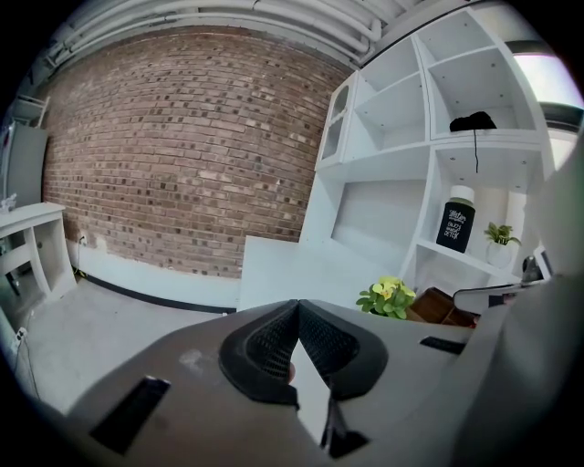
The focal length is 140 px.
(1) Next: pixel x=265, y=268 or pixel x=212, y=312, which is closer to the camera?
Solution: Pixel x=265, y=268.
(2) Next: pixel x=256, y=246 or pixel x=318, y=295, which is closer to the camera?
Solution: Pixel x=318, y=295.
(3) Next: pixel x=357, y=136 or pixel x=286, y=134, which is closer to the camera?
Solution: Pixel x=357, y=136.
